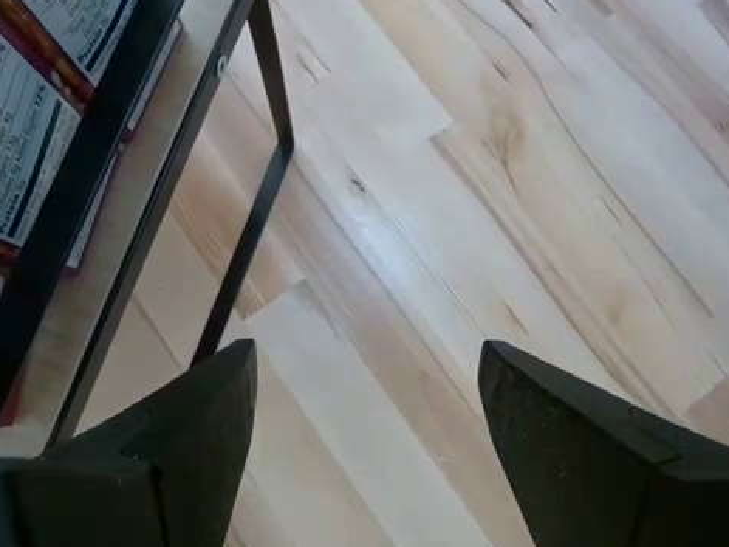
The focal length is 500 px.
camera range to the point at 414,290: 302 millimetres.
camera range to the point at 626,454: 68 millimetres.
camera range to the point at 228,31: 166 millimetres.
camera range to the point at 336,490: 279 millimetres.
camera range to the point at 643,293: 309 millimetres.
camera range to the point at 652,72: 334 millimetres.
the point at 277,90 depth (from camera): 256 millimetres.
